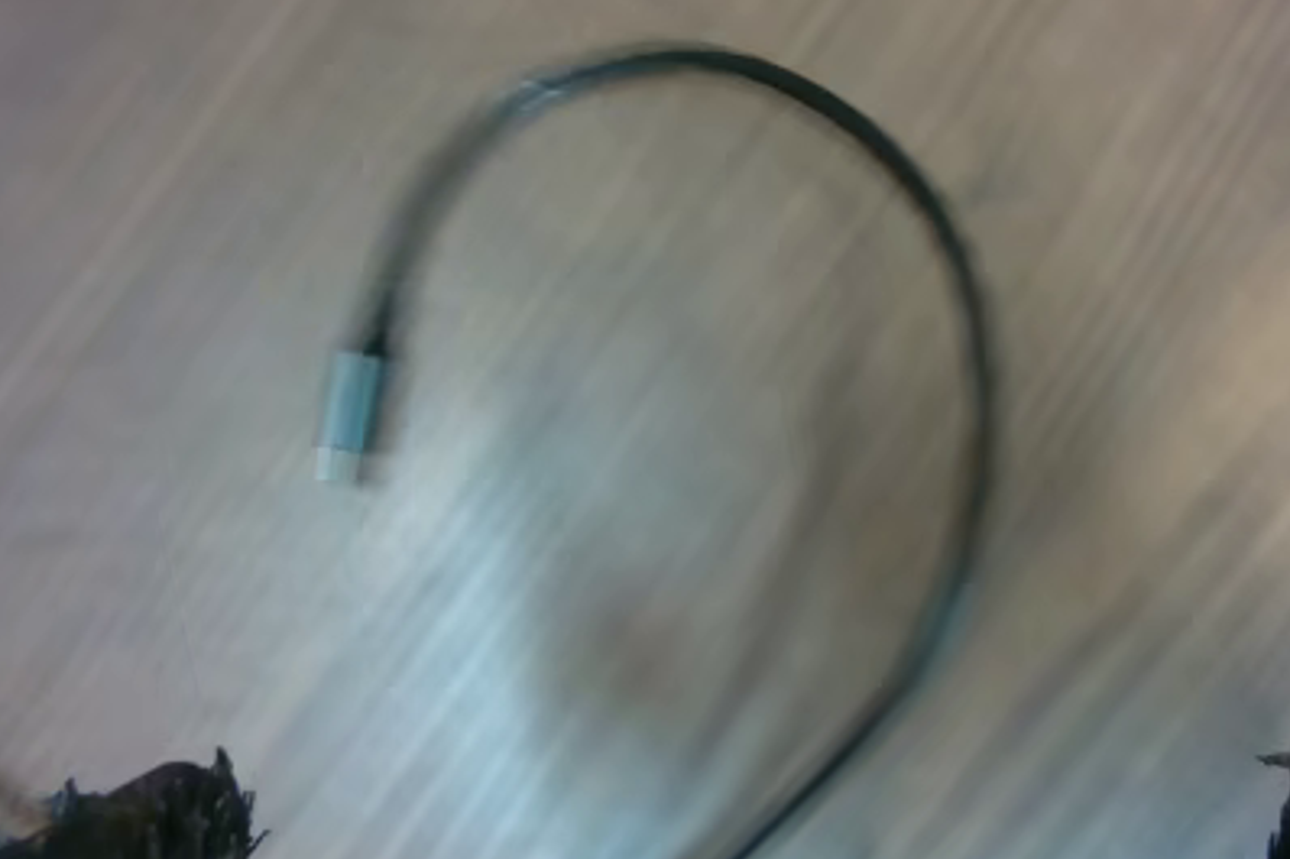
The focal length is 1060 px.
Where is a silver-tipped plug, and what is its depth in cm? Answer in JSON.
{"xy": [358, 364], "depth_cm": 22.8}
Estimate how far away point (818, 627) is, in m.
0.228
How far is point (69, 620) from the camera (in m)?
0.222
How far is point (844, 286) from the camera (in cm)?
23.3
